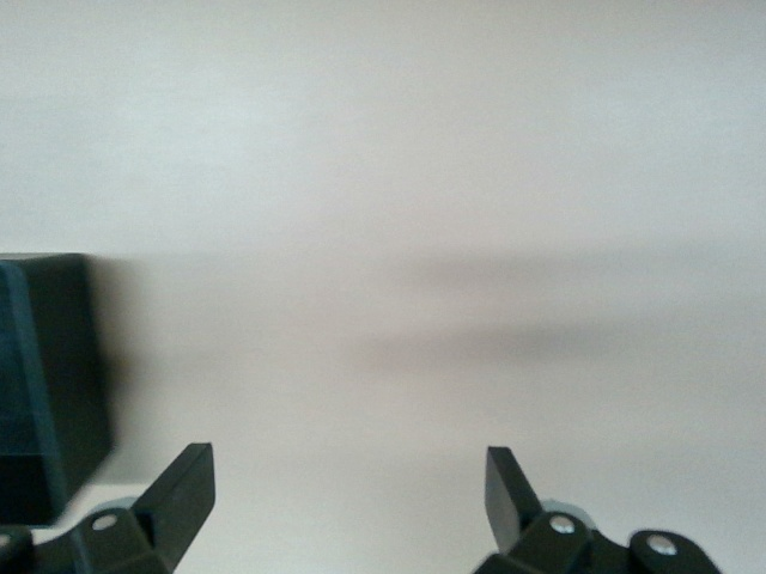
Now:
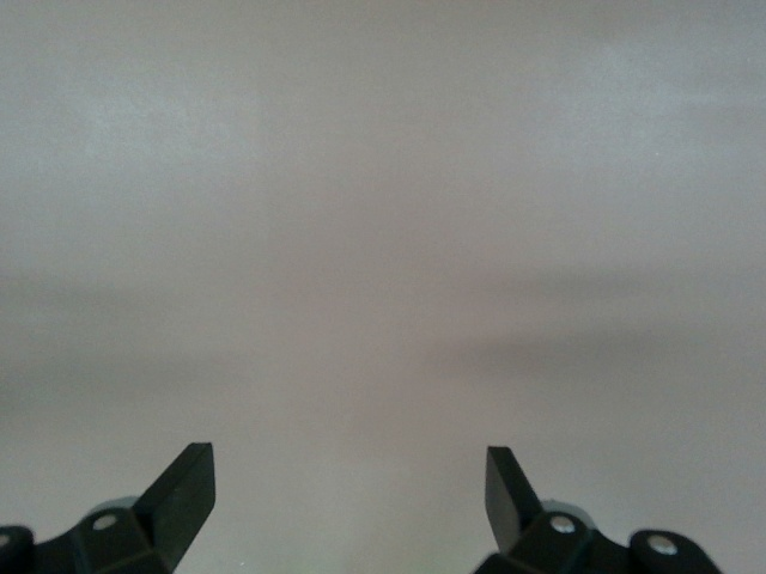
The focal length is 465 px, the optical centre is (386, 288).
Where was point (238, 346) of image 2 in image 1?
[521, 401]
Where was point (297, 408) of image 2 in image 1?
[577, 467]
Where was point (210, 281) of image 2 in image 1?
[498, 332]
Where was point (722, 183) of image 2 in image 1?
out of view
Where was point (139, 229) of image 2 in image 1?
[426, 277]
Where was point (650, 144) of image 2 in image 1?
out of view
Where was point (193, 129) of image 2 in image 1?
[497, 168]
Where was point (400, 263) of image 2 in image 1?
[709, 308]
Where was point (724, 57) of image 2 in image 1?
out of view
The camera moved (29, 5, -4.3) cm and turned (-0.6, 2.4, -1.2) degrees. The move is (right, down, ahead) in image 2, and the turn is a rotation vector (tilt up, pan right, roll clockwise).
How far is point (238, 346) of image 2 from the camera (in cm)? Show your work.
Match in image 1: (521, 401)
Lens distortion: small
Without the rotation = (521, 401) rotated by (0.6, -2.4, 1.2) degrees = (498, 397)
Disparity in x = 498 - 238 = 260 px
Pixels from centre = 498 - 386 = 112 px
Depth = (focal length * move right - pixels from centre * move ahead) / disparity = (465 * 29 - 112 * (-4.3)) / 260 = (13485 - (-481.6)) / 260 = 13966.6 / 260 = 53.7 cm
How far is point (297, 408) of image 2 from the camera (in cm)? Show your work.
Match in image 1: (577, 467)
Lens distortion: small
Without the rotation = (577, 467) rotated by (0.6, -2.4, 1.2) degrees = (550, 462)
Disparity in x = 550 - 297 = 253 px
Pixels from centre = 550 - 386 = 164 px
Depth = (focal length * move right - pixels from centre * move ahead) / disparity = (465 * 29 - 164 * (-4.3)) / 253 = (13485 - (-705.2)) / 253 = 14190.2 / 253 = 56.1 cm
